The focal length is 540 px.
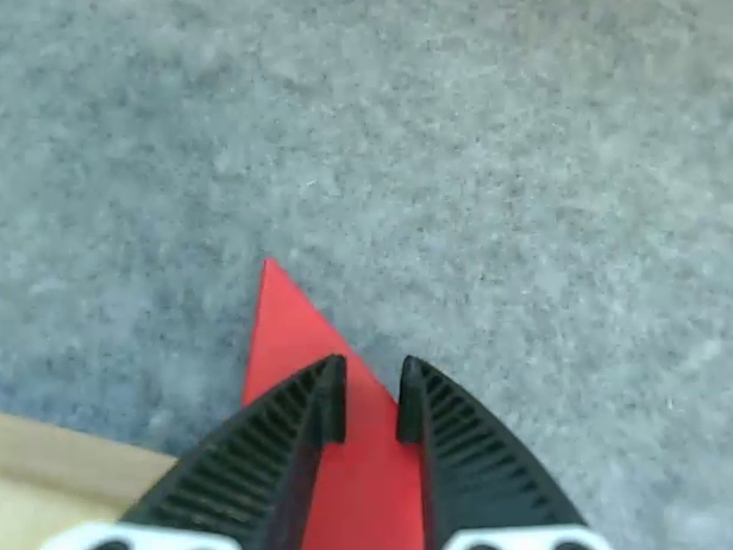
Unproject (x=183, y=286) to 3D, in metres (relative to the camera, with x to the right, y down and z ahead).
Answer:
(-0.046, 0.003, 0.138)

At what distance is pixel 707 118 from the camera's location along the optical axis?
16.0cm

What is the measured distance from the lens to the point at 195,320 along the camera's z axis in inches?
5.32

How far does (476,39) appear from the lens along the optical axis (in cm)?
16.7

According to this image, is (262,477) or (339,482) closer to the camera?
(262,477)

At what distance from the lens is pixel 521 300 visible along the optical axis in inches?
5.50

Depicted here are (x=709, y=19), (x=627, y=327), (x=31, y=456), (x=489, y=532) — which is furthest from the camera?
(x=709, y=19)

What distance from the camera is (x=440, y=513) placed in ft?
0.265

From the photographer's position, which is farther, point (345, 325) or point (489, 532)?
point (345, 325)

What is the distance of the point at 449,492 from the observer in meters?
0.085

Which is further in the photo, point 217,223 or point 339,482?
point 217,223

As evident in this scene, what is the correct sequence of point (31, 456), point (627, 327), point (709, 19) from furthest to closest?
point (709, 19), point (627, 327), point (31, 456)

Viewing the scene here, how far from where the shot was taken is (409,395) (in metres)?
0.113

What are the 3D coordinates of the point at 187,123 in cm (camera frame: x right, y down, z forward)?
(-5.1, -4.3, 15.4)

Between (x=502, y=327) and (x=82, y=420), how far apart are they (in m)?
0.103

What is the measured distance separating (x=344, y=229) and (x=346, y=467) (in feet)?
0.199

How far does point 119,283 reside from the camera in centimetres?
13.8

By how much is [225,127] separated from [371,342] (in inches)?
2.93

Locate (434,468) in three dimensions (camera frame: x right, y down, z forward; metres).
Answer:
(0.011, 0.032, 0.090)

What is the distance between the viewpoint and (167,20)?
16.5 centimetres

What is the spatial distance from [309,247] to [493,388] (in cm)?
5.9

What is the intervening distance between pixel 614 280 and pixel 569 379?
0.030 m

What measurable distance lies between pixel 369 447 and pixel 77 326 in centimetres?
7.7
